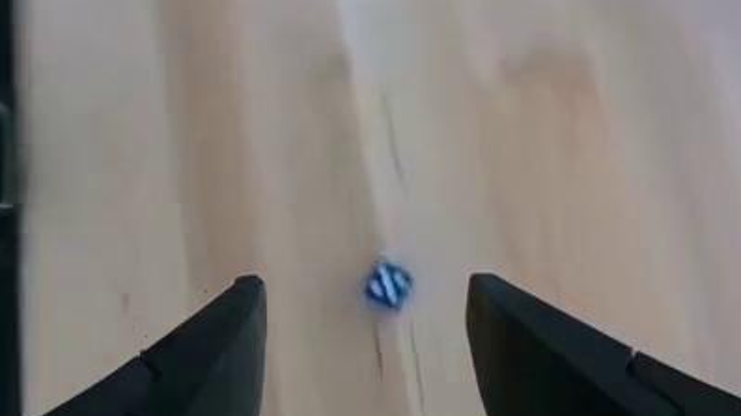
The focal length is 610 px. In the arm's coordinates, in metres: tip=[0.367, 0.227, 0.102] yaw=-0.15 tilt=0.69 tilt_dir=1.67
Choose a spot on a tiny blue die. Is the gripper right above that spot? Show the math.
Tiny blue die: pixel (387, 286)
Where the gripper would land: (418, 354)
Offset right in the picture ≈ -0.008 m
Offset up in the picture ≈ 0.022 m
Picture right, in the arm's axes = (cos(yaw), sin(yaw)) = (cos(-0.15), sin(-0.15)) = (0.989, -0.149)
Picture up, in the arm's axes = (-sin(yaw), cos(yaw)) = (0.149, 0.989)
Move = offset right × picture right + offset up × picture up = -0.008 × (0.989, -0.149) + 0.022 × (0.149, 0.989) = (-0.005, 0.023) m
New position = tip + move = (0.367, 0.227) + (-0.005, 0.023) = (0.362, 0.250) m
Distance to move = √((-0.005)² + 0.023²) = 0.024 m
Lined up (within 0.02 m)? 0.024 ≥ 0.02, so no
